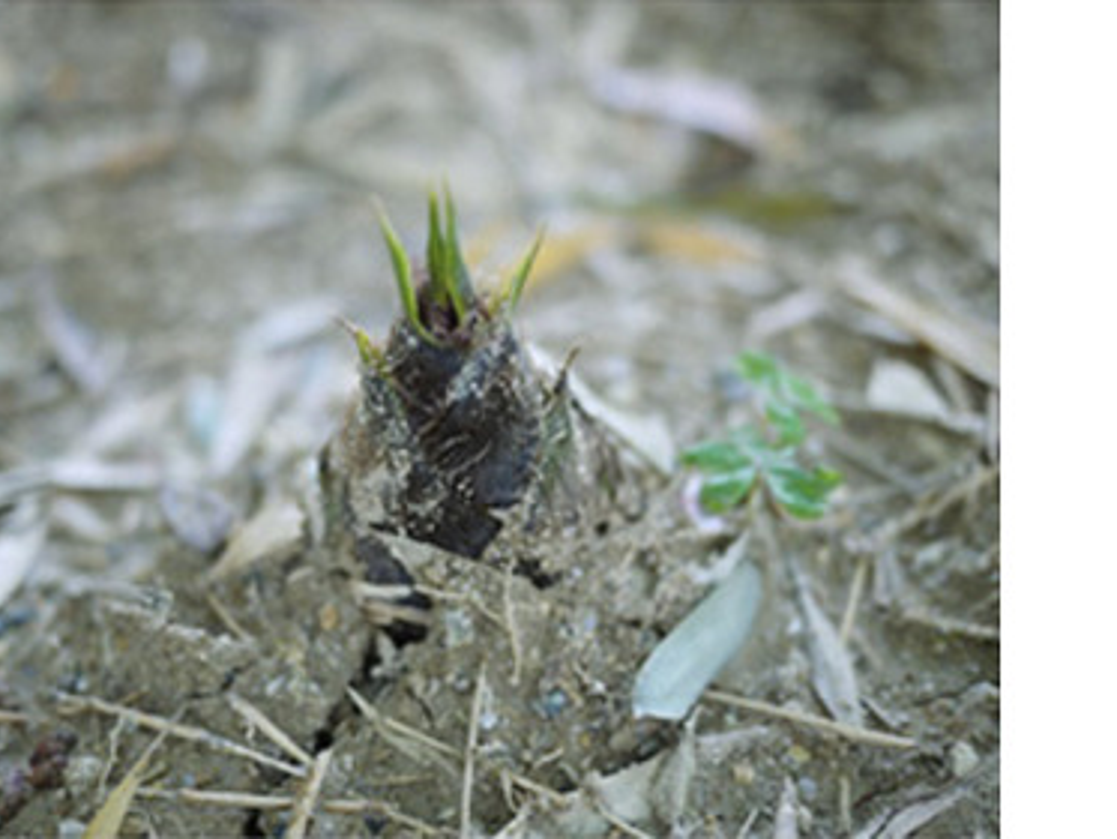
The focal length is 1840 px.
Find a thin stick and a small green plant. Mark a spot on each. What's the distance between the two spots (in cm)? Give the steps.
Thin stick: pixel (172, 729), depth: about 56.1 cm
Small green plant: pixel (768, 447), depth: about 58.7 cm
Difference across the image: about 20.5 cm
Depth difference = 58.7 - 56.1 = 2.6 cm
Straight-line distance = sqrt(difference across the image^2 + depth difference^2) = sqrt(20.5^2 + 2.6^2) = 20.7 cm
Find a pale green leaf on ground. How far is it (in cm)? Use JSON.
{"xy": [699, 648], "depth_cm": 55.7}
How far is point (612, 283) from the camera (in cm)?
76.9
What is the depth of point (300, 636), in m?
0.567
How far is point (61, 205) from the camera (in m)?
0.865
